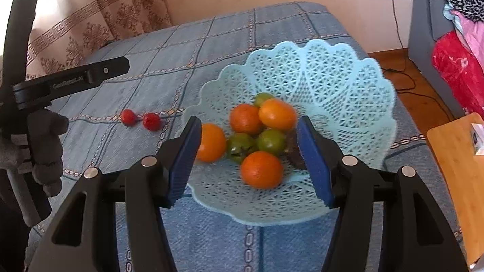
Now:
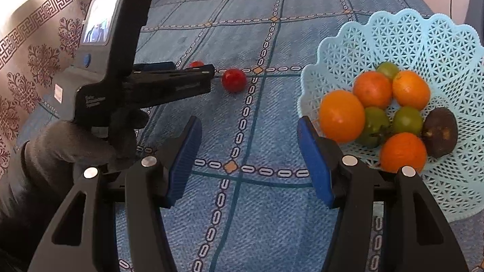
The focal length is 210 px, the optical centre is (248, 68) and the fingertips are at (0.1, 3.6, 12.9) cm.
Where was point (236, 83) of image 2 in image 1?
[152, 124]
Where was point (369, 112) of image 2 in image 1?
[234, 138]
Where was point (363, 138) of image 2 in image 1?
[231, 158]
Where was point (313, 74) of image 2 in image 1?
[195, 112]
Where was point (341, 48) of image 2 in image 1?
[223, 88]
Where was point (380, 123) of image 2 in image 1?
[241, 145]
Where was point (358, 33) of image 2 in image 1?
[238, 72]
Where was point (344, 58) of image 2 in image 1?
[227, 95]
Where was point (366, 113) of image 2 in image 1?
[231, 139]
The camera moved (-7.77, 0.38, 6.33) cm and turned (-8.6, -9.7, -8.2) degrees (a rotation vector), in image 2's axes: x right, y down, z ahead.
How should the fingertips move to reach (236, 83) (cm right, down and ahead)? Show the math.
Same point in image 1: (152, 124)
Lens distortion: too large to triangulate
Estimated depth ≈ 21.7 cm
Right of the camera = (x − centre x) × depth ÷ focal length = (236 − 248) × 21.7 ÷ 210 = -1.2 cm
Down from the camera = (y − centre y) × depth ÷ focal length = (83 − 68) × 21.7 ÷ 210 = 1.6 cm
Offset = (right, down, depth) − fingertips = (-1.2, 1.6, 21.7) − (0.1, 3.6, 12.9) = (-1.3, -2.0, 8.8) cm
Is that point where the fingertips would close? no
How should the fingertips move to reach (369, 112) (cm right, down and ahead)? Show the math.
Same point in image 1: (234, 138)
Lens distortion: too large to triangulate
Estimated depth ≈ 13.4 cm
Right of the camera ≈ 8.9 cm
Down from the camera ≈ 3.3 cm
Offset = (right, down, depth) − fingertips = (8.9, 3.3, 13.4) − (0.1, 3.6, 12.9) = (8.8, -0.3, 0.5) cm
Is that point where the fingertips would close? no
